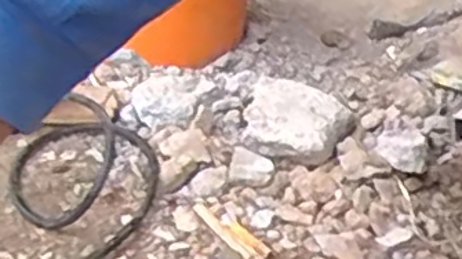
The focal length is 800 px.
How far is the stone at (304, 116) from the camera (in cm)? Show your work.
Opposite edges: (252, 87), (353, 126)
Real size ≈ 8.6 cm
Size in pixels = sqrt((353 - 252)^2 + (126 - 87)^2) = 108 px
Distance = focal length * real size / size in pixels = 800 * 8.6 / 108 = 63.7 cm
